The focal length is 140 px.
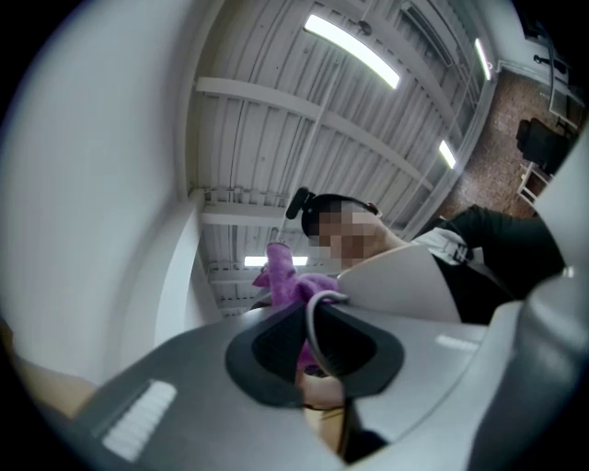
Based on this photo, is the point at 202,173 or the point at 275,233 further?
the point at 275,233

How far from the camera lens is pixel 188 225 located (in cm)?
112.8

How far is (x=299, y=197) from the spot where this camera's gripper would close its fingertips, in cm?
25.9

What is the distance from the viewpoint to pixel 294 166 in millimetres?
1791

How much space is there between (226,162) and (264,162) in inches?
18.64

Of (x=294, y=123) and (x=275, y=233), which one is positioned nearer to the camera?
(x=294, y=123)

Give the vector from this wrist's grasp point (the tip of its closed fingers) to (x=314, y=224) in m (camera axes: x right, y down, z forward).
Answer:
(0.022, -0.075, 0.224)

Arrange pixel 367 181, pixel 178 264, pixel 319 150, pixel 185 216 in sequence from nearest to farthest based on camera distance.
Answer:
pixel 178 264
pixel 185 216
pixel 319 150
pixel 367 181

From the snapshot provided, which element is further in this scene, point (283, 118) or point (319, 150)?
point (319, 150)

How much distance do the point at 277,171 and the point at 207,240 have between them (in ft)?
5.501

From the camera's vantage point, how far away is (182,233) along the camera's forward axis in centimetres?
100.4

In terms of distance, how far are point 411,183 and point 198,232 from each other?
4107 millimetres

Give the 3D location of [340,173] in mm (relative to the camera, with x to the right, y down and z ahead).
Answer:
(622, -963, 2067)

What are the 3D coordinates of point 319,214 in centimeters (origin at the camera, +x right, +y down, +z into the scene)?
(4.2, -4.5, 32.4)

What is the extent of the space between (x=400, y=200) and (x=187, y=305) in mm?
4547

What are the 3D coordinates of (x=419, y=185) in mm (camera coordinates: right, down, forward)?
(2530, -1046, 2378)

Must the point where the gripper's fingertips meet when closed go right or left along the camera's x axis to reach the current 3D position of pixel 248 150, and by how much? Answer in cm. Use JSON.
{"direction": "left", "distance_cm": 65.9}

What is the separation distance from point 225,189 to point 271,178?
2.136 ft

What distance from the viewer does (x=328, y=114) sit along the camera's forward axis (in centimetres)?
123.2

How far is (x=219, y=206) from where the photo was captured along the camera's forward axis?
172.2 centimetres

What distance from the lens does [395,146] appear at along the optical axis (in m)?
1.936

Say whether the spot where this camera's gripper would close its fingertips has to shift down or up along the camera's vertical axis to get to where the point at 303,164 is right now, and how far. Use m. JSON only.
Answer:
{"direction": "up", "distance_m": 0.890}

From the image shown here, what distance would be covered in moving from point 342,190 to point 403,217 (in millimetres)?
2198

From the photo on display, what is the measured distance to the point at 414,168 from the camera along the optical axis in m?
2.121

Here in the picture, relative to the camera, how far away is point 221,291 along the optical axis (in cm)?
326.8

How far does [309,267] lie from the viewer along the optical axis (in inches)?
143.30

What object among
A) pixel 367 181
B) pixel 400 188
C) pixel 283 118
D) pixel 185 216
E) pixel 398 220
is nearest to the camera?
pixel 185 216
